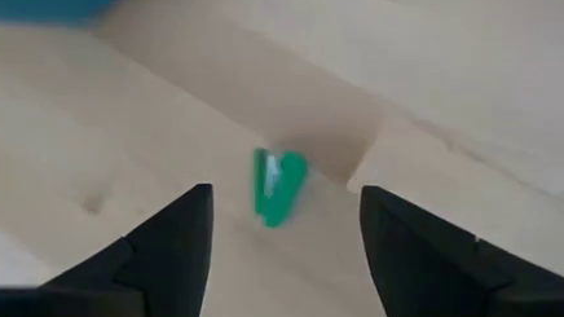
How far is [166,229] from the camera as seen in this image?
0.08m

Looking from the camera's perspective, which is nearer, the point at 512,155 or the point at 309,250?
the point at 512,155

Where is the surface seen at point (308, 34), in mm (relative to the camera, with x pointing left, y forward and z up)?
(-14, 218, 65)

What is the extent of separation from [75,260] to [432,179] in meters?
0.21

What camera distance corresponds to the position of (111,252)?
6.7 centimetres

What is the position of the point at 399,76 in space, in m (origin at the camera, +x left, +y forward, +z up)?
(-0.058, 0.211, 0.041)

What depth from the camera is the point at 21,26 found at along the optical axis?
0.25 m

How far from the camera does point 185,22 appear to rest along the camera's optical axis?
23.1 cm

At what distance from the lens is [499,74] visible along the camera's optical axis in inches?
7.97

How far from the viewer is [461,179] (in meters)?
0.21

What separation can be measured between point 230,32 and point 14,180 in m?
0.17

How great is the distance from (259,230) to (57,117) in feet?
0.48

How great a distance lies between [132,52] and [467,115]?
185mm

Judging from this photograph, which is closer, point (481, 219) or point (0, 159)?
point (481, 219)

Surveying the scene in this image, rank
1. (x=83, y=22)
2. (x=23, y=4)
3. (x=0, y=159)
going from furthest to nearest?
(x=0, y=159)
(x=83, y=22)
(x=23, y=4)

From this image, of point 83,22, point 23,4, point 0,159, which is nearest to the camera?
point 23,4

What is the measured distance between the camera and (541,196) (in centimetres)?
20.4

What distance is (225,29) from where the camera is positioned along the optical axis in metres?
0.23

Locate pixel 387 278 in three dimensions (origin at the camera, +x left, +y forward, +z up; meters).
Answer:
(-0.022, 0.093, -0.026)

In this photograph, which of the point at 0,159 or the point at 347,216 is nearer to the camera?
the point at 347,216

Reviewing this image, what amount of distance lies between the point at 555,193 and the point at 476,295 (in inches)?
6.64

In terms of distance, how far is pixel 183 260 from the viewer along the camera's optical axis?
0.249 feet

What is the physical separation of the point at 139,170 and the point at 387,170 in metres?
0.14
